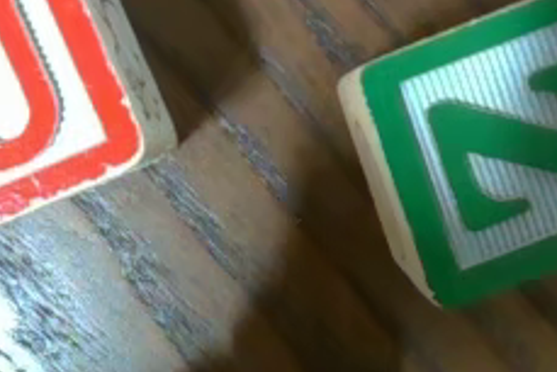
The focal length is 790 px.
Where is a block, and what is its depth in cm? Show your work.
Pixel: (494, 113)
Edge pixels: (464, 27), (553, 271)
Span in pixels = sqrt((553 - 464)**2 + (271 - 27)**2) = 260 px
Physical span ~ 3.0 cm
Depth = focal length * physical span / span in pixels = 790 * 3.0 / 260 = 9.1 cm
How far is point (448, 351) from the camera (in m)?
0.124
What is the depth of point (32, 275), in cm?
12.1
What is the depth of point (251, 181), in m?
0.119
